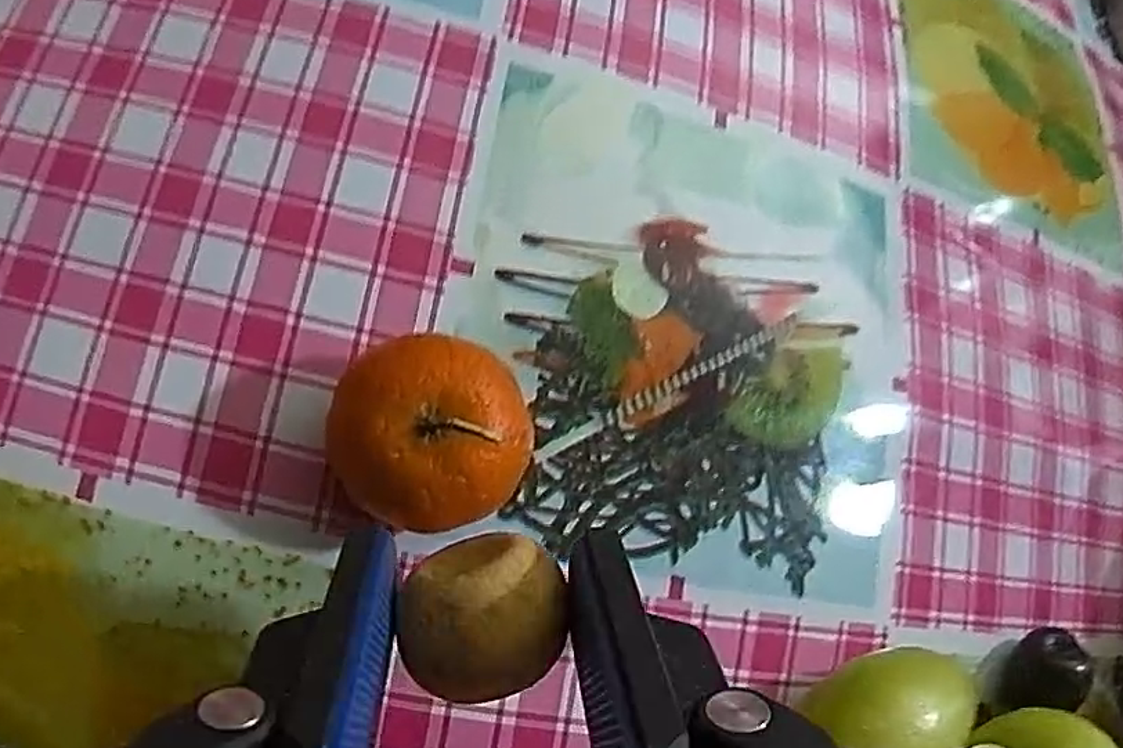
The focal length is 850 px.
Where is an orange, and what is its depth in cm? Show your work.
Position in the image: (432, 452)
Edge pixels: (325, 423), (533, 444)
Apparent size = sqrt((533 - 325)^2 + (444 - 423)^2) = 209 px
Real size: about 3.6 cm
Depth = focal length * real size / apparent size = 850 * 3.6 / 209 = 14.6 cm
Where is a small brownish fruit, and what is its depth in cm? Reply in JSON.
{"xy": [483, 618], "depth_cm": 11.5}
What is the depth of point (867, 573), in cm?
18.2
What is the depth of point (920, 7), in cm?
24.7
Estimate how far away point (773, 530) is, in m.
0.180
